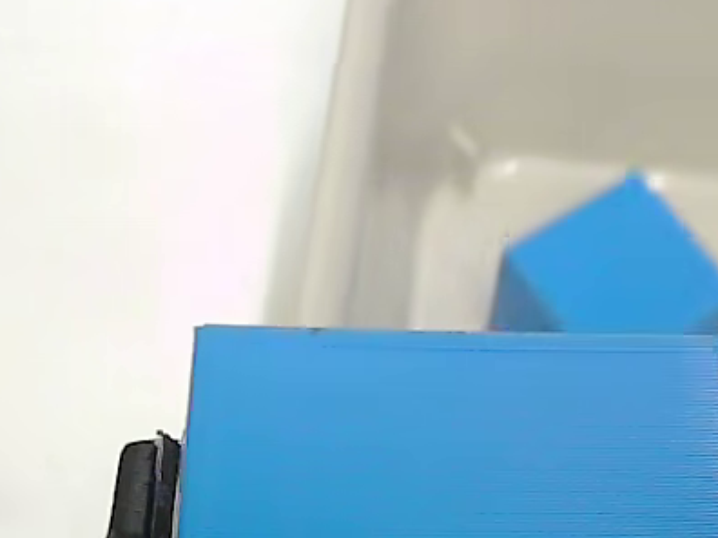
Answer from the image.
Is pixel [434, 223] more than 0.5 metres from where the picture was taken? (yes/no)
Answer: no
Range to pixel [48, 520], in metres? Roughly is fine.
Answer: 0.34 metres
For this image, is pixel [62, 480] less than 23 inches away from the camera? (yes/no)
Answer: yes
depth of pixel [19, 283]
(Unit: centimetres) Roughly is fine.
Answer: 38 centimetres
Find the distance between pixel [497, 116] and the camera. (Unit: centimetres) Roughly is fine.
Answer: 39 centimetres
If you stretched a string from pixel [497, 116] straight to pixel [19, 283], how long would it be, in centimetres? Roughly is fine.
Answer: 16 centimetres
